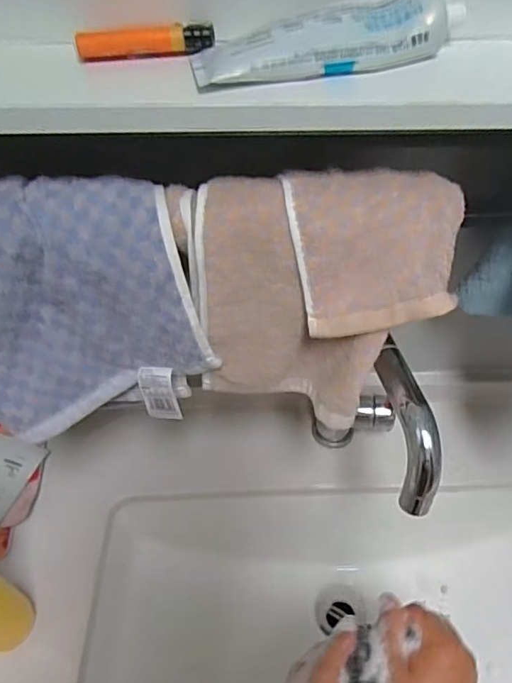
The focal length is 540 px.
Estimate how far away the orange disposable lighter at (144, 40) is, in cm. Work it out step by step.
Edge pixels: (75, 47), (215, 37)
True size ≈ 8.3 cm
Size in the image = √((215 - 75)² + (47 - 37)²) = 140 px
Depth = focal length × true size / size in the image = 540 × 8.3 / 140 = 32.0 cm
